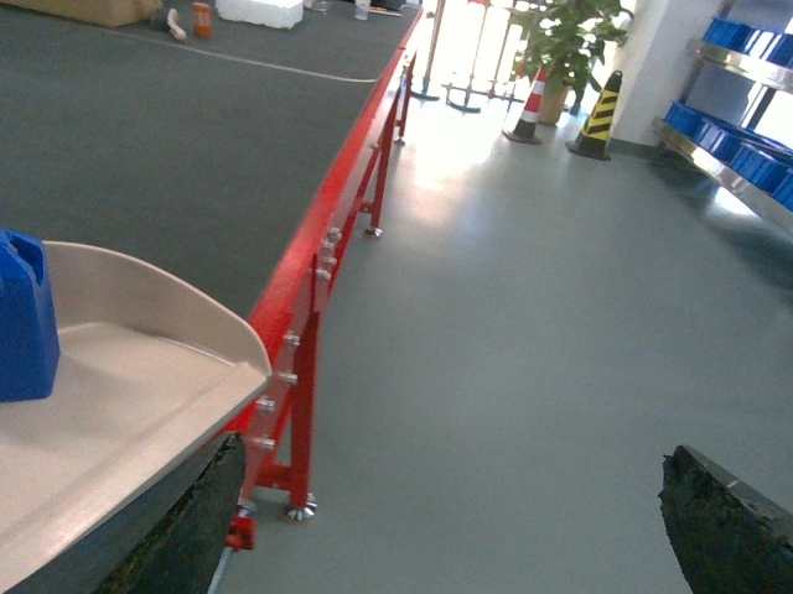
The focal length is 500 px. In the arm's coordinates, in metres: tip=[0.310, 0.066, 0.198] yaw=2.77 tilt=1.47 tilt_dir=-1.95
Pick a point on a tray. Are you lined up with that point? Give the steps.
Tray: at (161, 364)
Spot straight below the gripper: below the picture
Error right in the picture: about -0.149 m
Error up in the picture: about 0.168 m
Picture right, in the arm's axes = (cos(yaw), sin(yaw)) = (cos(2.77), sin(2.77)) = (-0.932, 0.363)
Picture up, in the arm's axes = (-sin(yaw), cos(yaw)) = (-0.363, -0.932)
Move = error right * picture right + error up * picture up = -0.149 * (-0.932, 0.363) + 0.168 * (-0.363, -0.932) = (0.078, -0.211) m
Goal = tip + move = (0.310, 0.066) + (0.078, -0.211) = (0.388, -0.145) m
Length of the move = sqrt(0.078^2 + (-0.211)^2) = 0.225 m
Lined up (within 0.02 m)? 0.225 >= 0.02, so no
